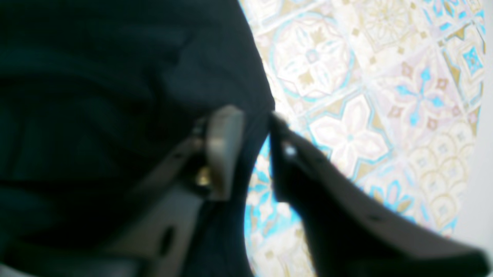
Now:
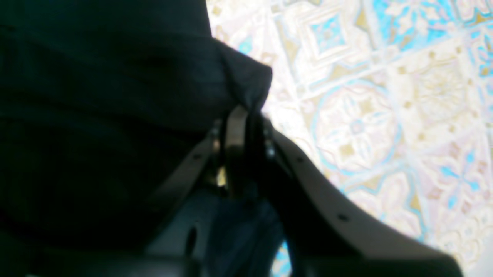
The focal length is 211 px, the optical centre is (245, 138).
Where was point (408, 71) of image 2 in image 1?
[351, 1]
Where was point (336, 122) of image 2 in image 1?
[291, 53]
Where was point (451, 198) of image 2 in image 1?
[413, 115]
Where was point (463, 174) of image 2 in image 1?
[421, 91]
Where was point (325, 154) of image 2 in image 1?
[286, 84]
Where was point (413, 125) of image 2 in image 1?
[365, 50]
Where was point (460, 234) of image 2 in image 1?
[426, 148]
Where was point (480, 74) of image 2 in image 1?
out of view
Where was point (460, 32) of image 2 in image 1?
out of view
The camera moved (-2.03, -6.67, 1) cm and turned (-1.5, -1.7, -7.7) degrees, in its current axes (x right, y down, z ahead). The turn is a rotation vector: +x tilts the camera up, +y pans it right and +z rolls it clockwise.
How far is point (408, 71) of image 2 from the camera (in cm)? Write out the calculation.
In image 1: (351, 1)
Lens distortion: small
Corrected for the turn = (351, 1) rotated by (1.5, 1.7, 7.7) degrees = (379, 7)
Disparity in y = 7 − 71 = -64 px
Pixels from centre = 7 − 138 = -131 px
Depth = (focal length × move down − pixels from centre × move ahead) / disparity = (211 × (-6.67) − (-131) × 1) / (-64) = (-1407.37 − (-131)) / (-64) = -1276.37 / (-64) = 19.9 cm
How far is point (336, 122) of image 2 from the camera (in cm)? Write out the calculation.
In image 1: (291, 53)
Lens distortion: small
Corrected for the turn = (291, 53) rotated by (1.5, 1.7, 7.7) degrees = (310, 53)
Disparity in y = 53 − 122 = -69 px
Pixels from centre = 53 − 138 = -85 px
Depth = (focal length × move down − pixels from centre × move ahead) / disparity = (211 × (-6.67) − (-85) × 1) / (-69) = (-1407.37 − (-85)) / (-69) = -1322.37 / (-69) = 19.2 cm
